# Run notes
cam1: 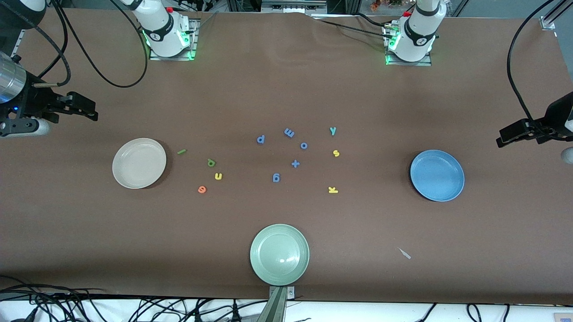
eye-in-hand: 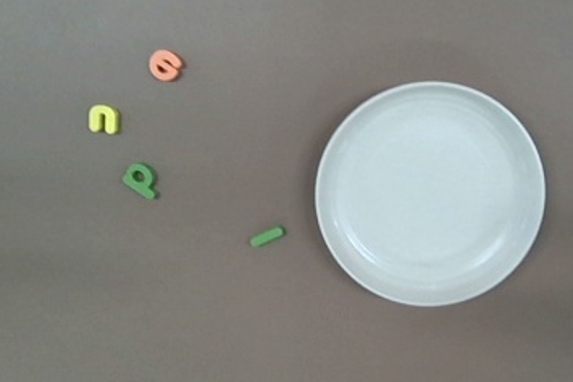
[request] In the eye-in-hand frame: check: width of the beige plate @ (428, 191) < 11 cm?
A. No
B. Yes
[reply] A
